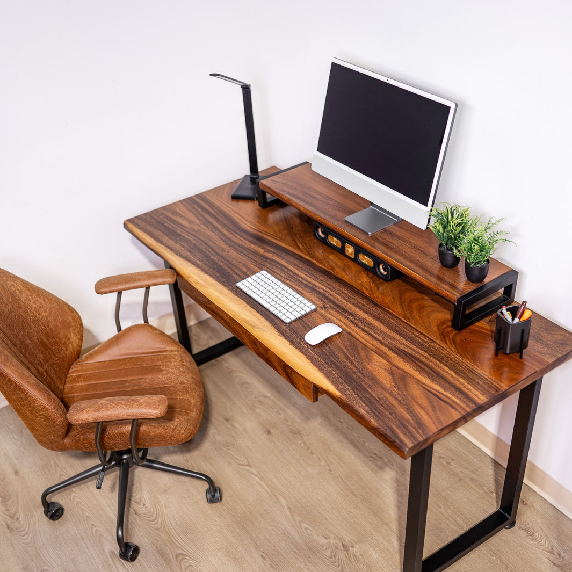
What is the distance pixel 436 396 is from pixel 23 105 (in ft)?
6.04

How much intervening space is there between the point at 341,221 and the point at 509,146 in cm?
62

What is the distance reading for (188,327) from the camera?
10.5 feet

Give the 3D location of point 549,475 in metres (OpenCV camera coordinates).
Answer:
(0.94, 0.68, 2.28)

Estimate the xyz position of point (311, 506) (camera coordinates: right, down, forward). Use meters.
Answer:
(0.09, 0.82, 2.34)

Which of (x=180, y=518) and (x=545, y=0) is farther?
(x=180, y=518)

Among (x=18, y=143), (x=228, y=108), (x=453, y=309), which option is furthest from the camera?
(x=228, y=108)

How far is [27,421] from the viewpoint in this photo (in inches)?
78.1

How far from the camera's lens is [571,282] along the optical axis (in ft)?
6.29

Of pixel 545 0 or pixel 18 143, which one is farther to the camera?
pixel 18 143

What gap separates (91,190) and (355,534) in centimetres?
174

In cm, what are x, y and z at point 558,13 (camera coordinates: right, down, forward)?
(72, -72, 168)

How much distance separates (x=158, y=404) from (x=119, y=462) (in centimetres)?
58

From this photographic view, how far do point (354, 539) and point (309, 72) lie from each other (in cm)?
183

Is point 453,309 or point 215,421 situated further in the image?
point 215,421

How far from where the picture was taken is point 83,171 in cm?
263

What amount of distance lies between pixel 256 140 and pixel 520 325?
5.57 ft

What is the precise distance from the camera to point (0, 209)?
251 cm

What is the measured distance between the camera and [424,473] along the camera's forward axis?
1791mm

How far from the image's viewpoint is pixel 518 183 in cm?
196

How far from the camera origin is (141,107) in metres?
2.65

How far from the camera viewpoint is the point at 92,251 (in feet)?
9.26

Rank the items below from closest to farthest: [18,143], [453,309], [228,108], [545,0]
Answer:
[545,0], [453,309], [18,143], [228,108]
